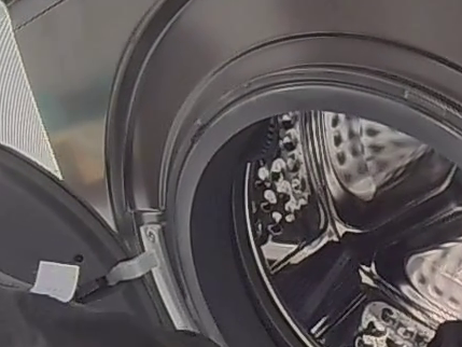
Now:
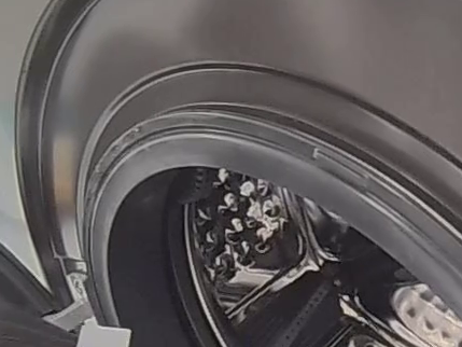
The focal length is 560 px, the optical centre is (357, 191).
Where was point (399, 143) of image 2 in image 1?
out of view
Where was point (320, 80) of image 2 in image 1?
[410, 43]
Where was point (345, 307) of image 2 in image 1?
[362, 275]
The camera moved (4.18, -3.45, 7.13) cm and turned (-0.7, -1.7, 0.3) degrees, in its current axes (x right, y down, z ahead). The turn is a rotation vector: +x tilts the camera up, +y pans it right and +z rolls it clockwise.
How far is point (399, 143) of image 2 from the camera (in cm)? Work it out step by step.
Same point in image 1: out of view, so can't triangulate
Depth ≈ 16.5 cm
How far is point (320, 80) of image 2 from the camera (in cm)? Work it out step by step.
Same point in image 1: (410, 43)
Lens distortion: small
Without the rotation = (410, 43) rotated by (0.7, 1.7, -0.3) degrees = (426, 35)
Parallax in x = 426 − 320 = 106 px
Pixels from centre = 426 − 357 = 69 px
Depth = (focal length × move right − pixels from centre × move ahead) ÷ parallax = (560 × 4.18 − 69 × 7.13) ÷ 106 = (2340.8 − 491.97) ÷ 106 = 1848.83 ÷ 106 = 17.4 cm
